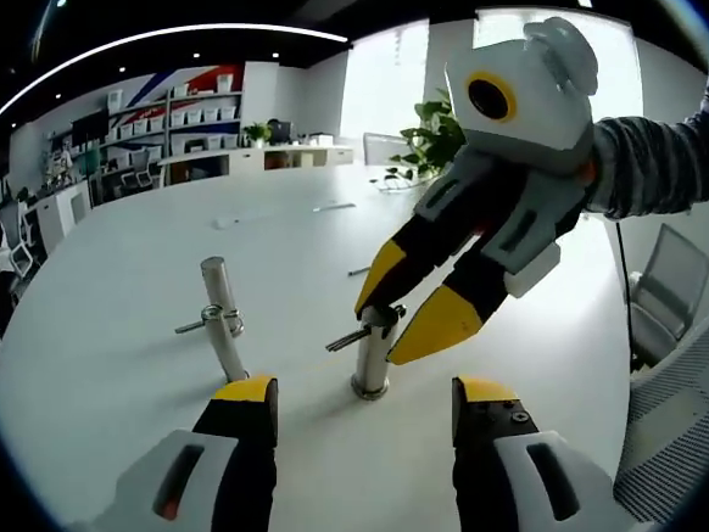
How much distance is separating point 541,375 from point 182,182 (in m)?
5.054

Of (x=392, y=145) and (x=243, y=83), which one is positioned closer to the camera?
(x=392, y=145)

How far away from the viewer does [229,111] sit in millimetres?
3824

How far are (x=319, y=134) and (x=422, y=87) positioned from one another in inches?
69.20

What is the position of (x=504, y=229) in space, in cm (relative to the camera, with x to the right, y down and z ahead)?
(7.3, -1.8, 10.9)

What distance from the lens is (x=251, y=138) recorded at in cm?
277.6

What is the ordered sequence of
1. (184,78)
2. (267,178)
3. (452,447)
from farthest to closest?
(184,78) > (267,178) > (452,447)

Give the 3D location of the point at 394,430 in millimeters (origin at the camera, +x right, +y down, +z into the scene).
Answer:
(24, 101, 134)

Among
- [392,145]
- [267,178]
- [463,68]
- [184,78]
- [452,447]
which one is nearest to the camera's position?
[463,68]

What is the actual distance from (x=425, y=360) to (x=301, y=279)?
6.22 inches

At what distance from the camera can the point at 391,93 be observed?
298.1 cm

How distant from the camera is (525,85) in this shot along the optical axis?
70 millimetres

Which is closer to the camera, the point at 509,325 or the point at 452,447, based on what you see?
the point at 452,447

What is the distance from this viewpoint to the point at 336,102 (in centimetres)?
393.9

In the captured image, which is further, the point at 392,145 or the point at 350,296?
the point at 392,145

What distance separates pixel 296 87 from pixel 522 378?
19.687 feet

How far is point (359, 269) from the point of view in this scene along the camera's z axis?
12.13 inches

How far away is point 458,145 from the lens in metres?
0.665

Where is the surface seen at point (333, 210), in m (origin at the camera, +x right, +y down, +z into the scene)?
(-0.043, -0.114, 0.515)

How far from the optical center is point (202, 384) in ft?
0.479

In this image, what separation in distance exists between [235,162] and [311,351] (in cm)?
279.4

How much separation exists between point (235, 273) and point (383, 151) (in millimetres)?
1591

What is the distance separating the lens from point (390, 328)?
5.06 inches
